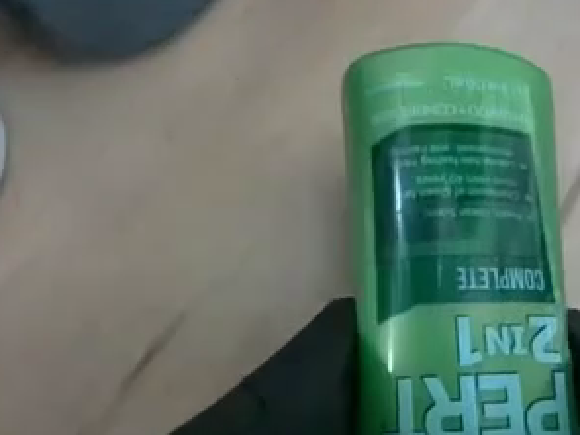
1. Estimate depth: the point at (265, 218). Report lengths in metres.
About 0.134 m
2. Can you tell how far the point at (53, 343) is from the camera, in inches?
About 5.0 in
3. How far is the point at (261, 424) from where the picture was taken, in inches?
About 2.6 in
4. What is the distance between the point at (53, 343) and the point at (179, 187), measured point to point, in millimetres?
About 38 mm
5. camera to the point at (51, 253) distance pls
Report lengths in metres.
About 0.133 m
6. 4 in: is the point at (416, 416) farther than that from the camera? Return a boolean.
False
